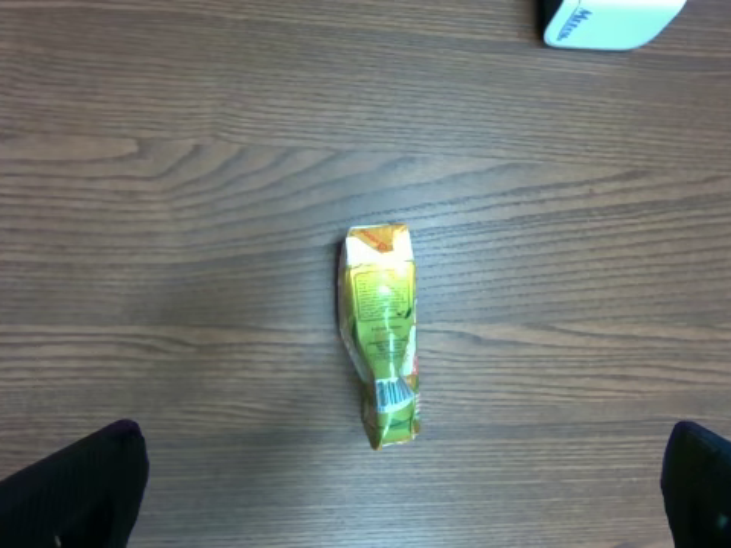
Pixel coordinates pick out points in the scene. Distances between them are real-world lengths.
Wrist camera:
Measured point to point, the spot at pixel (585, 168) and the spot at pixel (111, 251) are 34.1 cm apart.
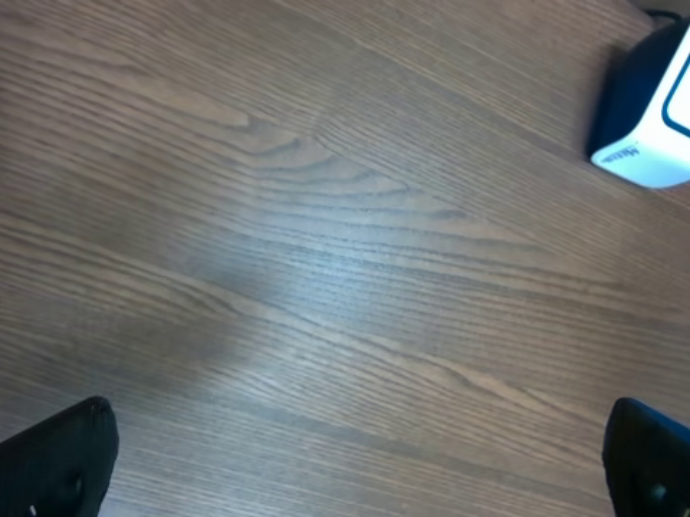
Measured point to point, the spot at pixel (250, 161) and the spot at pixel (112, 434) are 26.6 cm apart.
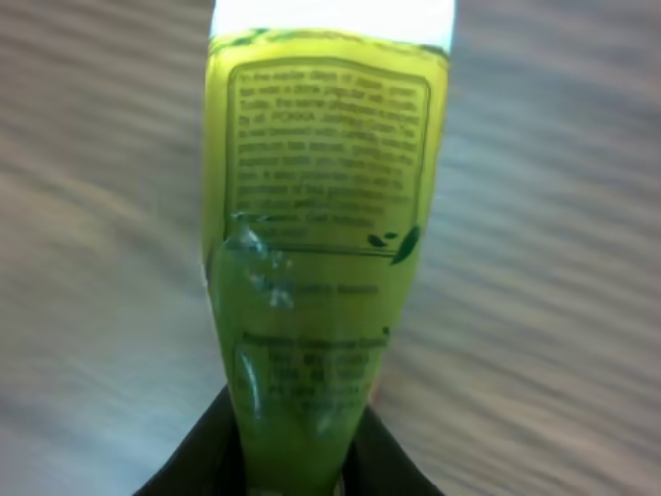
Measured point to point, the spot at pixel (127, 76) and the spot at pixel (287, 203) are 9.0 cm apart.
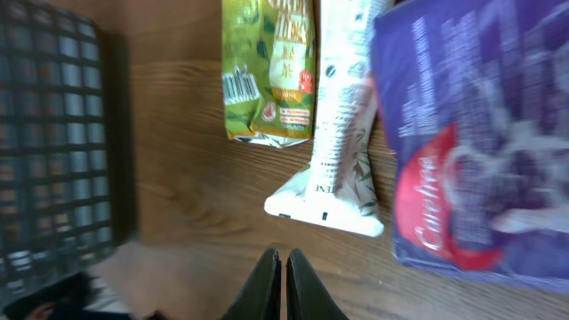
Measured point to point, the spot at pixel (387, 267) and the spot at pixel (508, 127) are 13.1 cm apart.
